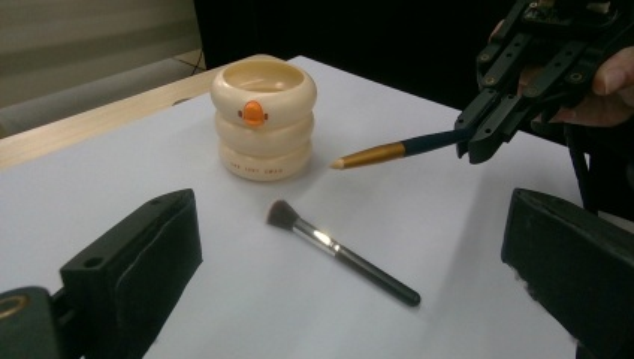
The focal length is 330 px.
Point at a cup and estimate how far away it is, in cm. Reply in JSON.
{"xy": [263, 129], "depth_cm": 29.6}
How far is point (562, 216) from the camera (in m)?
0.07
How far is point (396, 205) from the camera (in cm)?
33.3
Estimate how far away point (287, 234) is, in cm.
29.1
